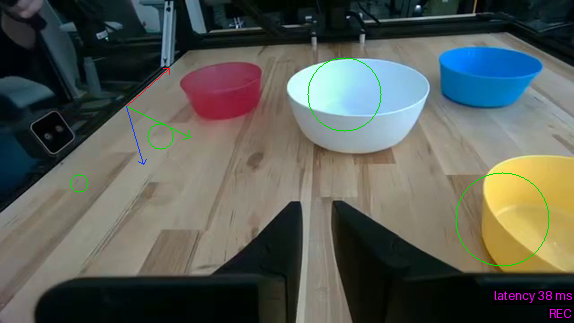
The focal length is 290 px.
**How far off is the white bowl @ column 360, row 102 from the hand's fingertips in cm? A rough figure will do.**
32 cm.

